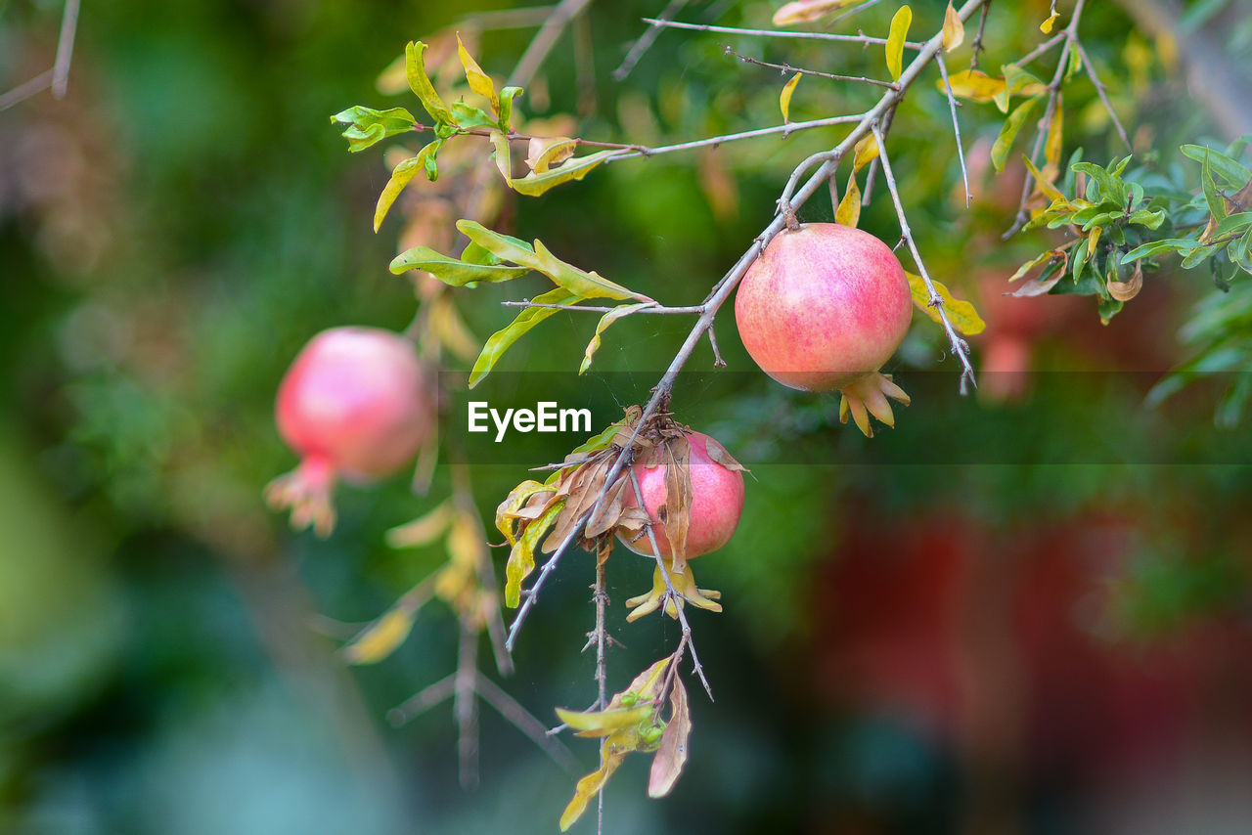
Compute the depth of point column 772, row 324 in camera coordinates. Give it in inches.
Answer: About 20.3 inches.
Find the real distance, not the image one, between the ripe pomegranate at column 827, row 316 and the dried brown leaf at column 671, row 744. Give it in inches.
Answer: About 7.4 inches.
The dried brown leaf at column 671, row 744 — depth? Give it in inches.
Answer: About 20.4 inches.
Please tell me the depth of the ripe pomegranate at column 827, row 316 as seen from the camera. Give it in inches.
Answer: About 19.9 inches.
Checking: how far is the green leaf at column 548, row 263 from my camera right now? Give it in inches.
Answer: About 20.4 inches.
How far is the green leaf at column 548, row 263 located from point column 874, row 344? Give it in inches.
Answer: About 5.4 inches.
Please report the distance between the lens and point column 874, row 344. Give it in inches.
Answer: About 20.3 inches.
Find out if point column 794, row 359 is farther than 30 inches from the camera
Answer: No.
